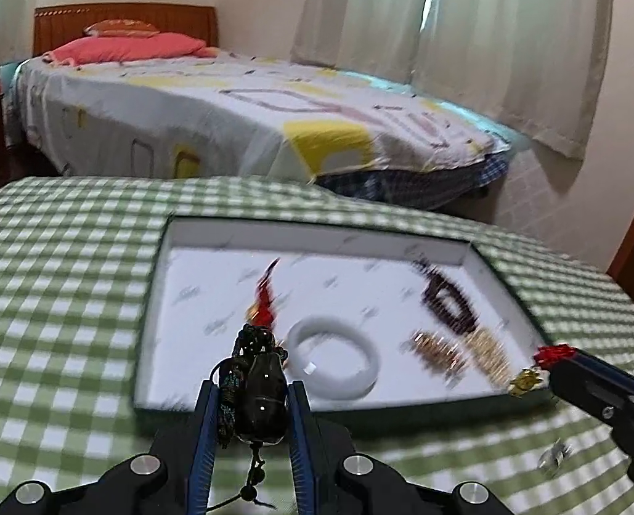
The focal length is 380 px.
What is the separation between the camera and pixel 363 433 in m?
0.211

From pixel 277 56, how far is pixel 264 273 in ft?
7.700

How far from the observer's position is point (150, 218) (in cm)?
38.0

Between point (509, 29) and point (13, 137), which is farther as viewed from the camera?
point (13, 137)

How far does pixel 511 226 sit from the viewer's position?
1706mm

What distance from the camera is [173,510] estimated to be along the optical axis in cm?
5.9

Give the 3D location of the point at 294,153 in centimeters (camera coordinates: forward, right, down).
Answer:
(55.6, -3.1, -15.7)

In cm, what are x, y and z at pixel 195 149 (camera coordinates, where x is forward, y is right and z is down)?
(66.2, -21.9, -20.5)

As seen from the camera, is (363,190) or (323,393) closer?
(323,393)

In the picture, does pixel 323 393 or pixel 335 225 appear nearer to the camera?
pixel 323 393

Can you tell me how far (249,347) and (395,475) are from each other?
0.235 feet

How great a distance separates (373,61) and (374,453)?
1973mm

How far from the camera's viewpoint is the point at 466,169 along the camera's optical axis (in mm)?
1254

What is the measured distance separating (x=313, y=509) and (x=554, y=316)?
0.446 m

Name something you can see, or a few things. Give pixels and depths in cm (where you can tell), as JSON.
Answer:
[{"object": "small silver ring", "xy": [555, 453]}, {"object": "green tray", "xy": [154, 296], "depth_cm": 24.9}, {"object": "dark stone pendant", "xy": [264, 395], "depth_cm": 10.8}]

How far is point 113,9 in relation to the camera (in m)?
1.794

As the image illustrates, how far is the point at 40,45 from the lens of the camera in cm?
152.0

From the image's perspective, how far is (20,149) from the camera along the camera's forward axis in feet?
5.491
